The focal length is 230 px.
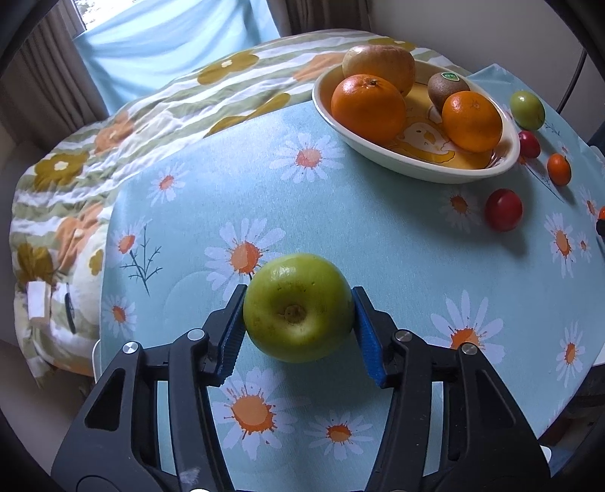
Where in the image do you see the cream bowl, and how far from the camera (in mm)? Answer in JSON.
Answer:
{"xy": [416, 172], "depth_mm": 134}

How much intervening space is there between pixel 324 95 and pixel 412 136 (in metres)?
0.086

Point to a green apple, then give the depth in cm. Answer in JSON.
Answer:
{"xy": [298, 305], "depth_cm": 8.8}

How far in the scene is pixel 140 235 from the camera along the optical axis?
0.594ft

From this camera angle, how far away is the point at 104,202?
1.756ft

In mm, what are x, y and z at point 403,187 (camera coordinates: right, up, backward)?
(77, 33, -161)

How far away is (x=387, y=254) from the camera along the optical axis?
140mm

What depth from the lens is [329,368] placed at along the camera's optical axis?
0.373 ft

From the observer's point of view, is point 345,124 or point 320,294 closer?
point 320,294

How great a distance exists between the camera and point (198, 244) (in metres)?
0.166

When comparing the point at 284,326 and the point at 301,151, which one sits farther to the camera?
the point at 301,151

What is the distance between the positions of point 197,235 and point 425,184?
7.13 inches

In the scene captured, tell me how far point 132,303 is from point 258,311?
0.460 feet

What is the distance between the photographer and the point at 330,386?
0.108 m

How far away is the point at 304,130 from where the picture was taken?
0.207 metres

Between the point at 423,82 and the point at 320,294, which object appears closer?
the point at 320,294

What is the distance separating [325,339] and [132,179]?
0.275 metres

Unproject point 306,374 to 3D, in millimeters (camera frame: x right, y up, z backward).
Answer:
(3, -81, -114)

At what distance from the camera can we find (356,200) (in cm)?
16.2
